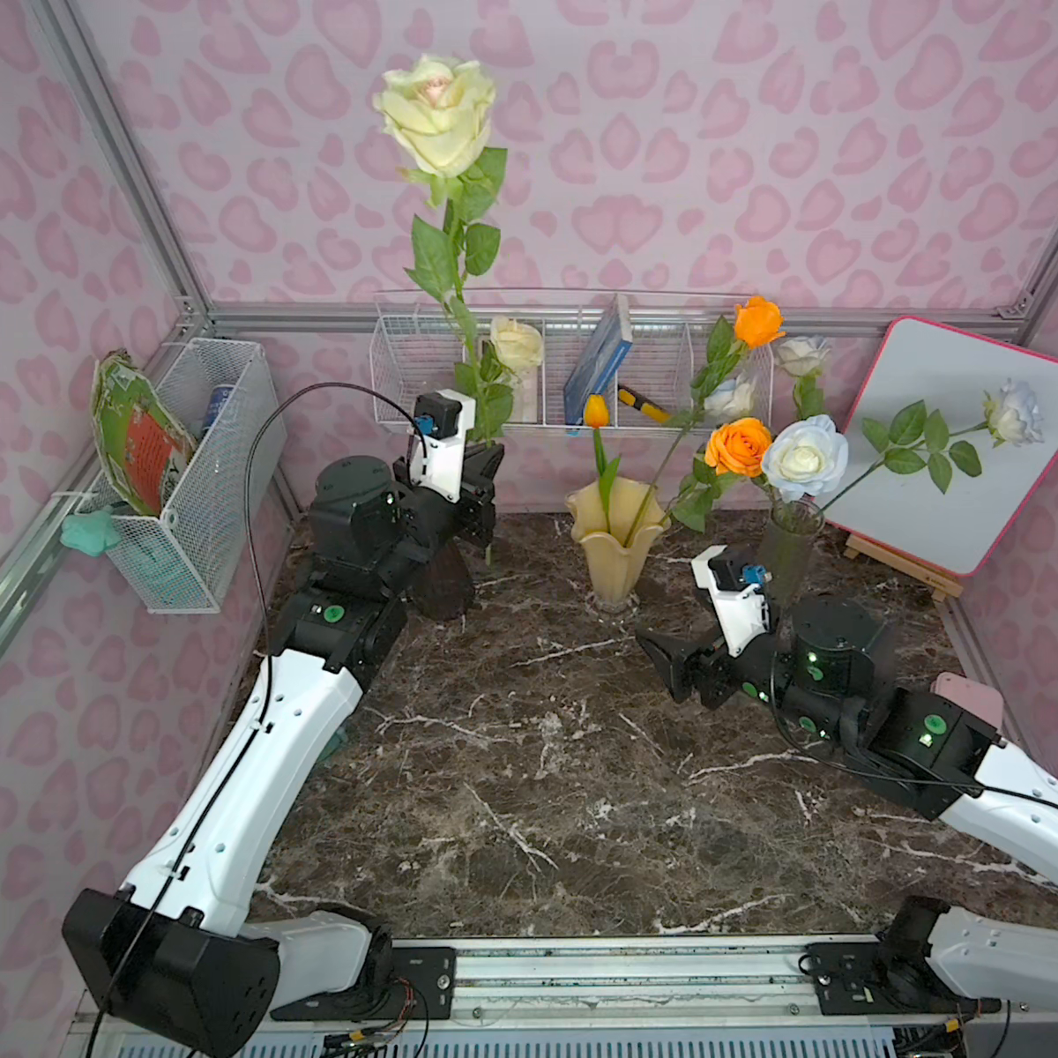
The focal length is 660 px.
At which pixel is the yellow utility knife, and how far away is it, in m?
(632, 397), 0.997 m
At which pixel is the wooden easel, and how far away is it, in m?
(942, 585), 1.073 m
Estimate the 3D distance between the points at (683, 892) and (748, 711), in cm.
27.3
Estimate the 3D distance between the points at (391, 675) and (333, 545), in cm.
55.7
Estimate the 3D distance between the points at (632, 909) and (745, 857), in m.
0.16
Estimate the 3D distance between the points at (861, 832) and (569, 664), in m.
0.46
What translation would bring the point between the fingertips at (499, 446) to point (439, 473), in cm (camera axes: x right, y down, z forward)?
-4.3, 3.9, -8.9
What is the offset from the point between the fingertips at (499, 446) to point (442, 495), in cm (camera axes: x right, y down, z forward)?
-4.2, 5.8, -8.1
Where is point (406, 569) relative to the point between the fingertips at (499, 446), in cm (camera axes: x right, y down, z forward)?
-6.6, 12.4, -11.3
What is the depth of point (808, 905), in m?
0.80
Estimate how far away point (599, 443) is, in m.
0.93
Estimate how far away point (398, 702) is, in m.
0.99
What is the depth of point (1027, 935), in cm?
57.0
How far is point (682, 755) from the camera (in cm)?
92.9
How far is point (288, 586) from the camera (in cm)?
113.7
